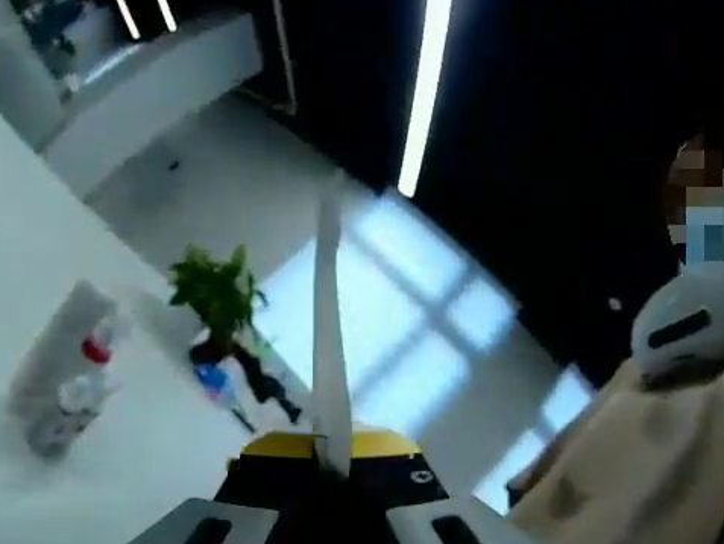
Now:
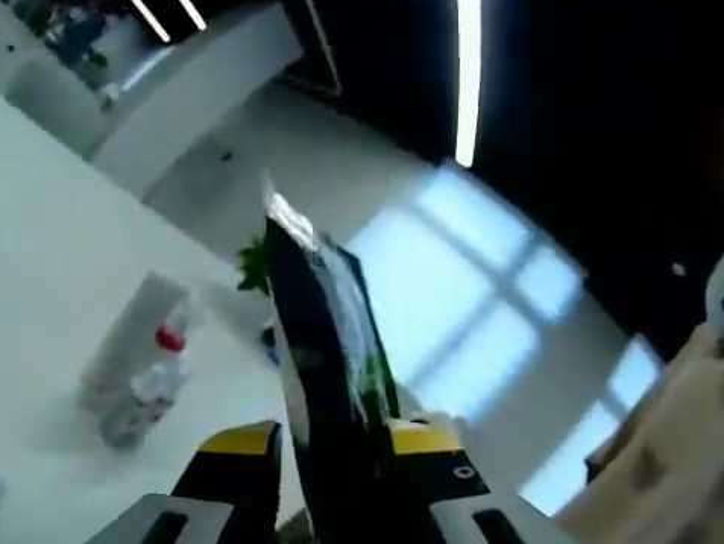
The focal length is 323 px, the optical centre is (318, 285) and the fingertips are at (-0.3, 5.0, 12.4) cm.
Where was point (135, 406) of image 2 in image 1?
[61, 416]
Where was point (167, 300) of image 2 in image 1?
[96, 310]
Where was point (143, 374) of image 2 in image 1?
[70, 383]
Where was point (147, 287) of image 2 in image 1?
[77, 296]
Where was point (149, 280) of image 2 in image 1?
[79, 289]
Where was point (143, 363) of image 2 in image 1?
[71, 372]
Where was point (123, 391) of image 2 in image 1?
[50, 400]
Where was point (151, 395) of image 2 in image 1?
[76, 406]
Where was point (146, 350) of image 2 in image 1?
[73, 359]
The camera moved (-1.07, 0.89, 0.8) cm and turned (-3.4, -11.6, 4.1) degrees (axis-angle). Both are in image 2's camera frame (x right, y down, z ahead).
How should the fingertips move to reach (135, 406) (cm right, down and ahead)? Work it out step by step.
In image 1: (61, 416)
Lens distortion: too large to triangulate
Estimated depth ≈ 26.2 cm
Right of the camera ≈ -17.8 cm
Down from the camera ≈ 11.8 cm
Offset = (right, down, depth) − fingertips = (-17.8, 11.8, 26.2) − (-0.3, 5.0, 12.4) = (-17.5, 6.8, 13.8) cm
Would the fingertips close on that exact spot? no
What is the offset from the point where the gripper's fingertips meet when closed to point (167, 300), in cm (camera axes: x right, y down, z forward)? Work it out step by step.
In image 1: (96, 310)
Lens distortion: too large to triangulate
Estimated depth ≈ 29.0 cm
Right of the camera ≈ -14.7 cm
Down from the camera ≈ 1.4 cm
Offset = (right, down, depth) − fingertips = (-14.7, 1.4, 29.0) − (-0.3, 5.0, 12.4) = (-14.4, -3.6, 16.6) cm
Would the fingertips close on that exact spot? no
